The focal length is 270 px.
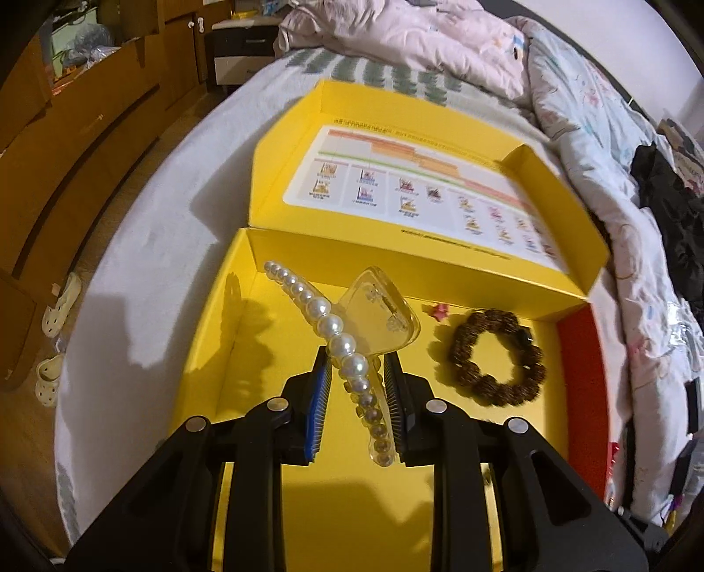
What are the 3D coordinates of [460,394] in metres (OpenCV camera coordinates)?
(0.083, 0.083, 0.188)

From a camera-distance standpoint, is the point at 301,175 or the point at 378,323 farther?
the point at 301,175

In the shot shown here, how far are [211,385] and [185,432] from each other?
9.9cm

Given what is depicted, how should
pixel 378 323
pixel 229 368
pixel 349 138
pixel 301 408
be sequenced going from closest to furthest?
pixel 301 408, pixel 378 323, pixel 229 368, pixel 349 138

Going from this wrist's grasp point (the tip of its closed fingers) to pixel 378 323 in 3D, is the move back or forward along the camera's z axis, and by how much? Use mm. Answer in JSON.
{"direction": "back", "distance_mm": 27}

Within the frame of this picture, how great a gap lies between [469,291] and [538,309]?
8.8 cm

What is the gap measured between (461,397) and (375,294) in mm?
138

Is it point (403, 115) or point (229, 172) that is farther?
point (403, 115)

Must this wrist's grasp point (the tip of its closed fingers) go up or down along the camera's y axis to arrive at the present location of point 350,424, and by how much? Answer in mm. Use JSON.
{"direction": "down", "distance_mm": 59}

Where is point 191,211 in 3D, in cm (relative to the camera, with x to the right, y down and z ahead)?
(-15.7, -7.3, 22.3)

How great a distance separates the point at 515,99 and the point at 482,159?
1.582 ft

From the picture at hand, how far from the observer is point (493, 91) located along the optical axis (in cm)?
52.6

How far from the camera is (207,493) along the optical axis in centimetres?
4.7

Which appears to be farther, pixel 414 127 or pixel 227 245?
pixel 414 127

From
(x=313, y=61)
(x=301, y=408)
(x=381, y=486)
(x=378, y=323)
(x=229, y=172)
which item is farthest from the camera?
(x=313, y=61)

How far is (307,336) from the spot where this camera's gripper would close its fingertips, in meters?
0.076

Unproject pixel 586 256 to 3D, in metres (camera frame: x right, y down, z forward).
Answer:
(0.242, -0.031, 0.205)

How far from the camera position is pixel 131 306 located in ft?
0.578

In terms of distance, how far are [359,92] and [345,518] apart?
45.0 centimetres

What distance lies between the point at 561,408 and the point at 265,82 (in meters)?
0.653

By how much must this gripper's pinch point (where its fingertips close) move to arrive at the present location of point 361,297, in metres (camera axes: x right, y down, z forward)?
(0.003, -0.031, -0.020)

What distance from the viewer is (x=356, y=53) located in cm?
48.0

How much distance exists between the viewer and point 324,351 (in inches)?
4.32

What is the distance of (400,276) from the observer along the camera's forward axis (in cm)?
20.5

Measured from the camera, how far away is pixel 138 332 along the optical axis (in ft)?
0.547

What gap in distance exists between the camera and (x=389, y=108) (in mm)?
312

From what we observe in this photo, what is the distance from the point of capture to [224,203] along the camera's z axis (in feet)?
0.749
